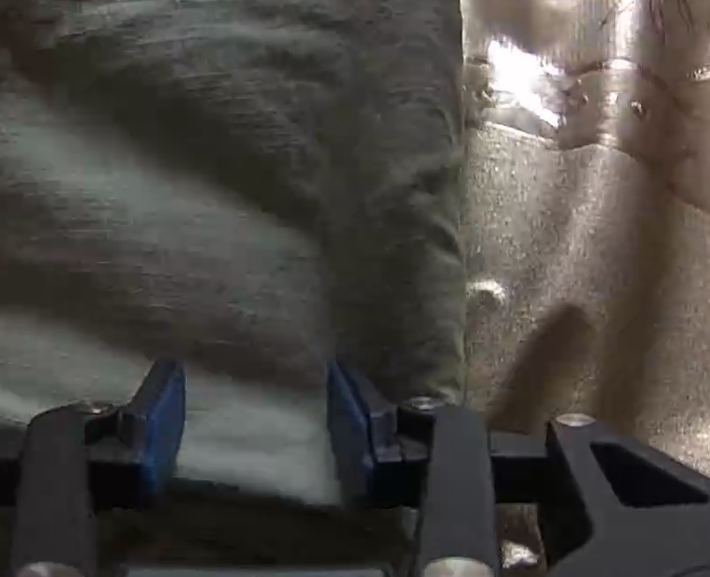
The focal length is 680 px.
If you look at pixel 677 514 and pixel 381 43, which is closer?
pixel 677 514

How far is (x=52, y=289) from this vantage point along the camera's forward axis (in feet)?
0.565

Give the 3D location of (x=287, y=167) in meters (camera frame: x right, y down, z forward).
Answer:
(-0.017, -0.031, 0.176)

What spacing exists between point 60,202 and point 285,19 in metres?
0.094

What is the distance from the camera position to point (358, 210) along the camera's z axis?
164 millimetres

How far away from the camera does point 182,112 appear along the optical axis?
189 millimetres

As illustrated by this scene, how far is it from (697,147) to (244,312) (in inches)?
5.45

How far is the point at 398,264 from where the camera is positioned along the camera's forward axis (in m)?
0.161

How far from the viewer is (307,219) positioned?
16.9 cm

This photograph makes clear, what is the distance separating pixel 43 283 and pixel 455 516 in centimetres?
14.2

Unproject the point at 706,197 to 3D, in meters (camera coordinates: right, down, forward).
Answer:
(0.101, -0.023, 0.178)

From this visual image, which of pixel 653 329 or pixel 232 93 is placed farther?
pixel 232 93

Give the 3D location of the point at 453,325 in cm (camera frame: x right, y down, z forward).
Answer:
(2.3, 0.9, 16.2)

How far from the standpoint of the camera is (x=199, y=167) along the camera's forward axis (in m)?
0.182

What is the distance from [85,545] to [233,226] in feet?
0.386

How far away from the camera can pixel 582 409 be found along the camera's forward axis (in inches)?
6.30

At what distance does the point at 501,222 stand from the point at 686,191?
55 millimetres

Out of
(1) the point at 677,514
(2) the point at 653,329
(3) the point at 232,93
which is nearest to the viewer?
(1) the point at 677,514

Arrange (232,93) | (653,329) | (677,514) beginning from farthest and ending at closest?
(232,93) > (653,329) > (677,514)

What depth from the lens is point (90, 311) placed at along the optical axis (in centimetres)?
16.8

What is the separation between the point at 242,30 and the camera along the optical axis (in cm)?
21.1

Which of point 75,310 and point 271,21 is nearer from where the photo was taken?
point 75,310

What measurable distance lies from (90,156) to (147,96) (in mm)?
25
